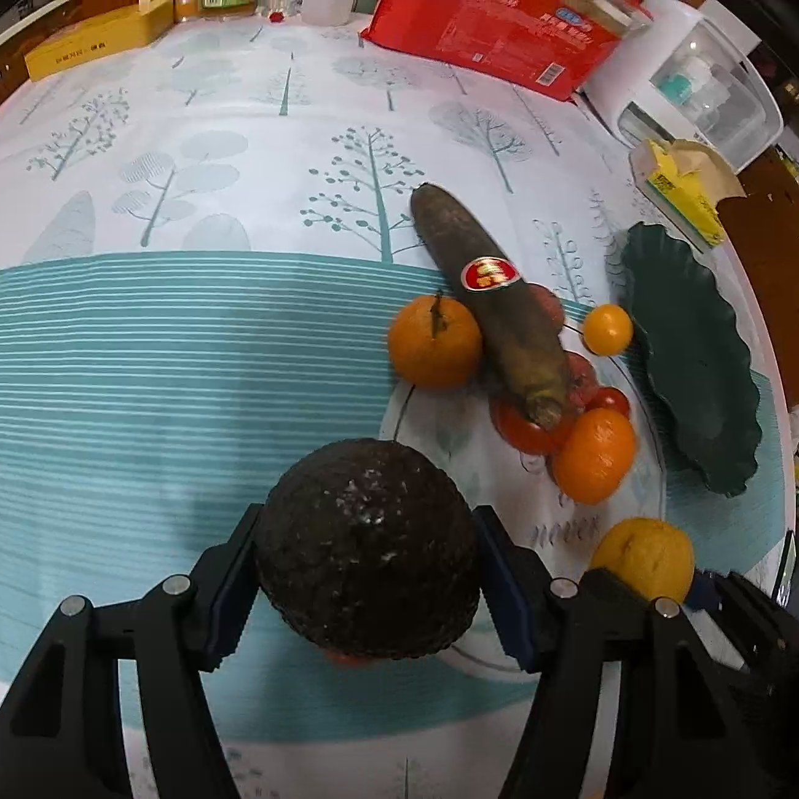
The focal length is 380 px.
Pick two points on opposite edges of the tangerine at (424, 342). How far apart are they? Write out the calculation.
Physical size ≈ 3.8 cm
Opposite edges: (387, 344), (481, 339)
Apparent size = sqrt((481 - 387)^2 + (344 - 339)^2) = 94 px
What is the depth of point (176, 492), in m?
0.135
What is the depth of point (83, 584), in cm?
11.5
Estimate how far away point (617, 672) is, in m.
0.156
